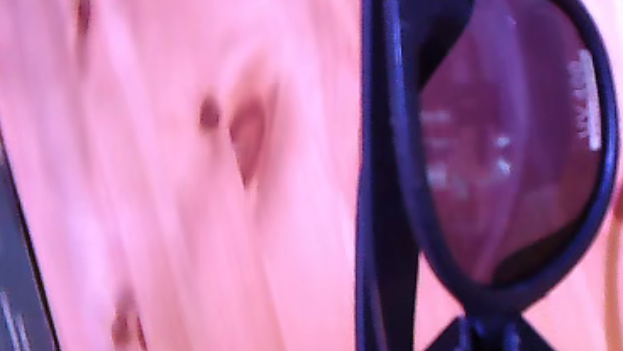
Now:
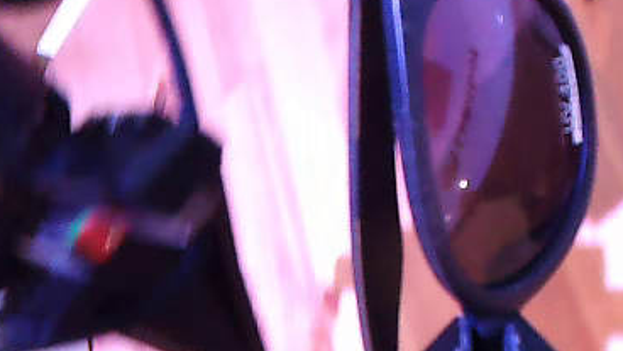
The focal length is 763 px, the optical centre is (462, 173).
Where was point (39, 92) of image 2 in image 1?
moved
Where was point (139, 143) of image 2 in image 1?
moved
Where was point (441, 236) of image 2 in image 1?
moved
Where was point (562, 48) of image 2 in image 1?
moved
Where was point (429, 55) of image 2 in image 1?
moved
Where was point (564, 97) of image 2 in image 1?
moved
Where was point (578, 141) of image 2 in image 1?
moved
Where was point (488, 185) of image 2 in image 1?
moved
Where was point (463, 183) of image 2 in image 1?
moved
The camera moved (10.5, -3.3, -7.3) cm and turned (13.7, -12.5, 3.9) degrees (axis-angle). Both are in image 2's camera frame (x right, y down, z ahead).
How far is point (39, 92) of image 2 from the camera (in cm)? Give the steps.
Match in image 1: it moved, so can't triangulate
Depth by eye: about 18.1 cm
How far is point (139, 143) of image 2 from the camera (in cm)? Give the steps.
Match in image 1: it moved, so can't triangulate
Depth by eye: about 16.9 cm
